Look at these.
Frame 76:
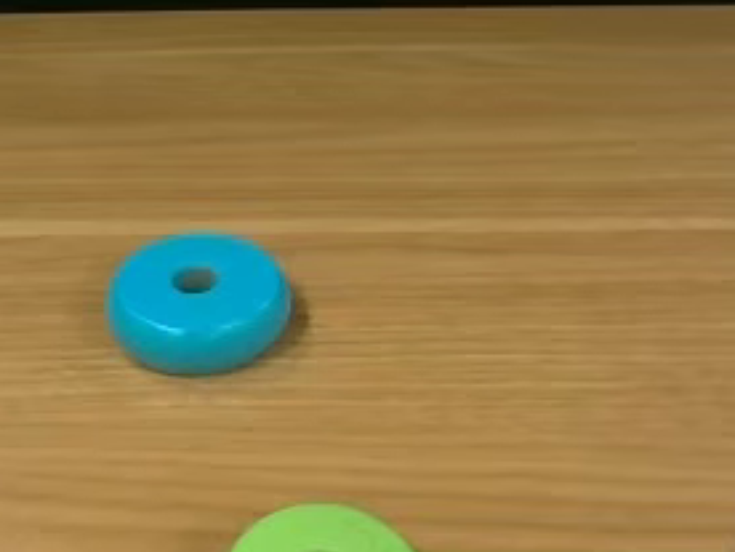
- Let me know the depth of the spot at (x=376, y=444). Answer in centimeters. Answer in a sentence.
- The z-distance from the camera to the spot at (x=376, y=444) is 32.4 cm.
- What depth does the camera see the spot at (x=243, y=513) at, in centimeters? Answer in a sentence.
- The estimated depth of the spot at (x=243, y=513) from the camera is 29.8 cm.
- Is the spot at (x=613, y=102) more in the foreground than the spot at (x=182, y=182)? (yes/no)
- No
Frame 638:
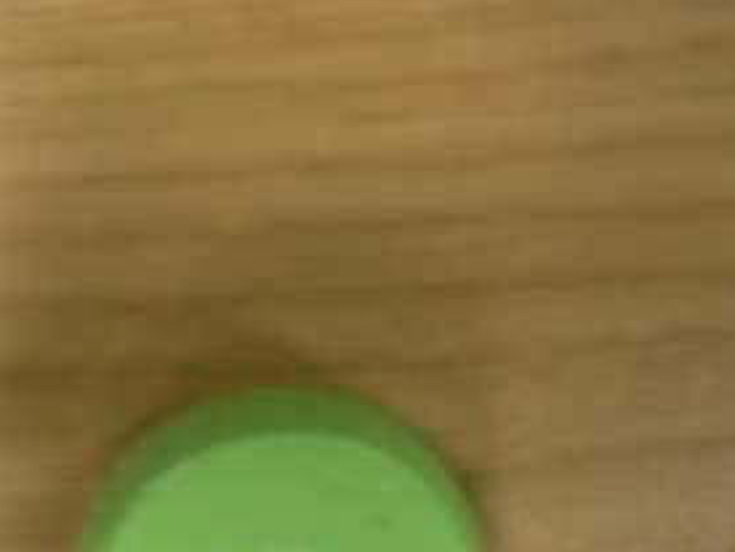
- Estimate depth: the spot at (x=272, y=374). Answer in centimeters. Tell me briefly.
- The spot at (x=272, y=374) sits 14.4 cm from the camera.
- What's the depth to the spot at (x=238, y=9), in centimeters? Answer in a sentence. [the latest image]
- The z-distance from the camera to the spot at (x=238, y=9) is 13.6 cm.
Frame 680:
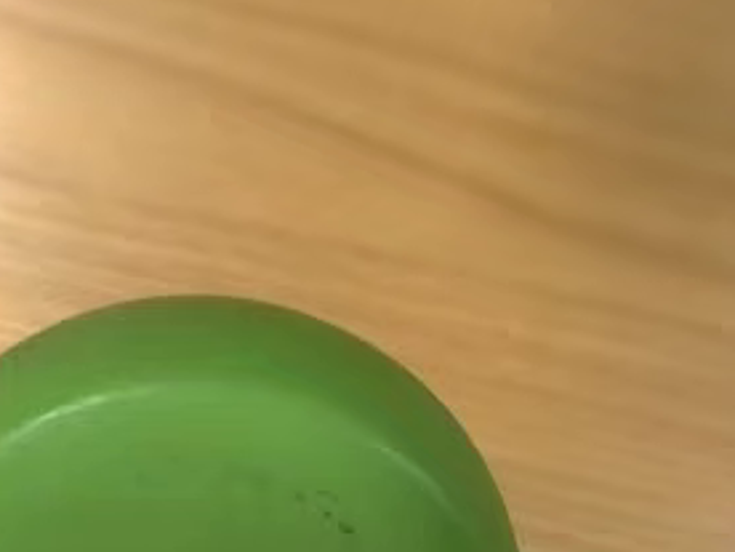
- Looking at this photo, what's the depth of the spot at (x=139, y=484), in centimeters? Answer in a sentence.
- The estimated depth of the spot at (x=139, y=484) from the camera is 7.3 cm.
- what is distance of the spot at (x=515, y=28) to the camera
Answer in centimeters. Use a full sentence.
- The distance between the camera and the spot at (x=515, y=28) comes out to 25.6 cm.
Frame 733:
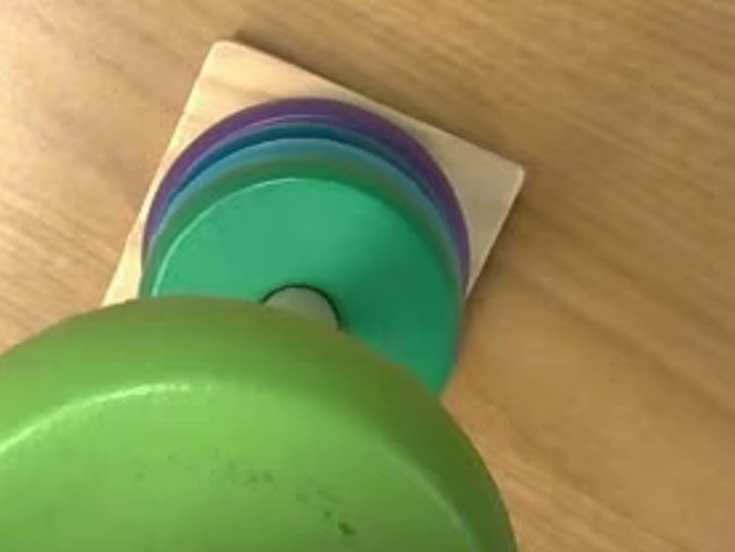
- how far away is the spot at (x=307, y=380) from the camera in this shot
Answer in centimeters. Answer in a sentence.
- The distance from the camera to the spot at (x=307, y=380) is 7.5 cm.
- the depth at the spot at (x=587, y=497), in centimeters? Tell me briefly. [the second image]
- The spot at (x=587, y=497) is at a depth of 15.7 cm.
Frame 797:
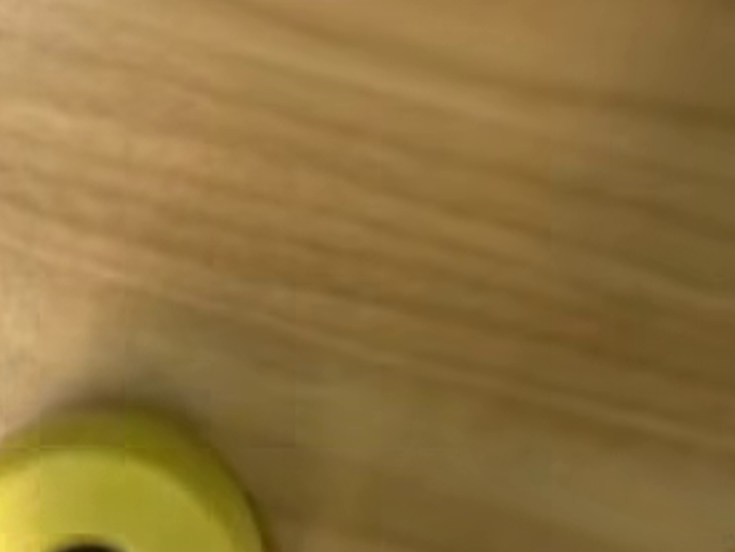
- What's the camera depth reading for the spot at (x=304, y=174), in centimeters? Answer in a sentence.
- From the look of it, the spot at (x=304, y=174) is 16.2 cm from the camera.
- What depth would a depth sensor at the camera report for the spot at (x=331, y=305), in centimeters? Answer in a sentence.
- The spot at (x=331, y=305) lies at roughly 16.3 cm from the camera.
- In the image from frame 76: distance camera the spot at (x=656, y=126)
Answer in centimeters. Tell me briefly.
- The depth of the spot at (x=656, y=126) is 50.6 cm.
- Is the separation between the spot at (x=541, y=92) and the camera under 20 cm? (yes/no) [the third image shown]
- No
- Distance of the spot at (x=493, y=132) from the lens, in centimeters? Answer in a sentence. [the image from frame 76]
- From the look of it, the spot at (x=493, y=132) is 49.4 cm from the camera.
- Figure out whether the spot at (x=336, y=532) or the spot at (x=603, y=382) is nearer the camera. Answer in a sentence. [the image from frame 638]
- Comparing the spot at (x=603, y=382) and the spot at (x=336, y=532), the smaller distance from the camera belongs to the spot at (x=336, y=532).
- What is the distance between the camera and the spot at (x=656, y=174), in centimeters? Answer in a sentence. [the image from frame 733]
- Measured from the camera, the spot at (x=656, y=174) is 28.3 cm away.
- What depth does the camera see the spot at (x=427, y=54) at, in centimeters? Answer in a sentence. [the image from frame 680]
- Relative to the camera, the spot at (x=427, y=54) sits at a depth of 25.6 cm.
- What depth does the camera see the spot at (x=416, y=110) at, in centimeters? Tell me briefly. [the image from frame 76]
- The spot at (x=416, y=110) is at a depth of 50.6 cm.
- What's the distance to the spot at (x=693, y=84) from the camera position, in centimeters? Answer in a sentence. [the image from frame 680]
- Along the camera's viewing axis, the spot at (x=693, y=84) is 26.4 cm out.
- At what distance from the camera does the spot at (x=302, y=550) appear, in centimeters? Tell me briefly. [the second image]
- The spot at (x=302, y=550) sits 12.6 cm from the camera.
